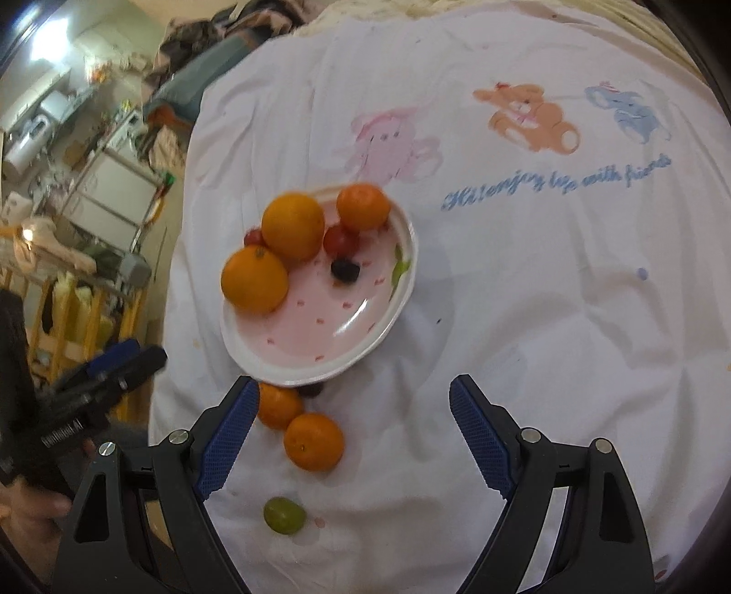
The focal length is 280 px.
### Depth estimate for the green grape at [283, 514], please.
About 16 centimeters

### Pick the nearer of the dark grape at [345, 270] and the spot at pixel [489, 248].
The spot at pixel [489, 248]

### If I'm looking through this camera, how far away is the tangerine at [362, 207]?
About 21 centimeters

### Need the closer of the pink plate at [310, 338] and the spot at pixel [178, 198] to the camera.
The pink plate at [310, 338]

